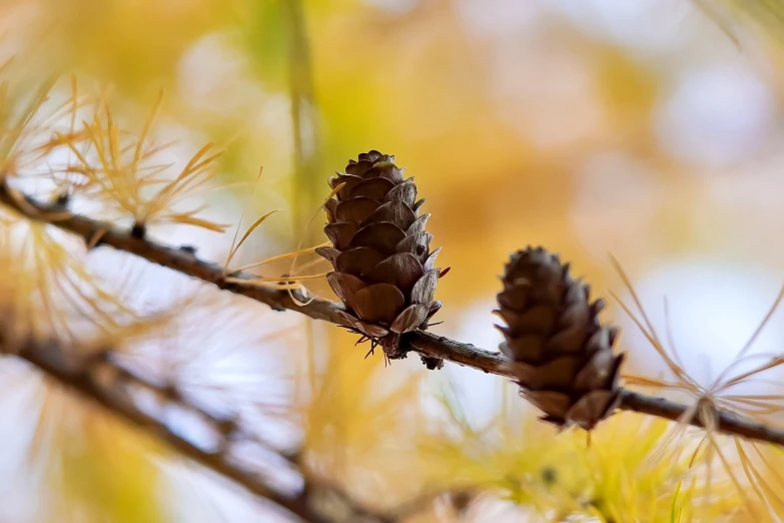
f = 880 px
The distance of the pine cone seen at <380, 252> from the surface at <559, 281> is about 2.9 cm.
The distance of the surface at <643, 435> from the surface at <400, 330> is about 9.3 cm.
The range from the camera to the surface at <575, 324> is 13.7 cm.
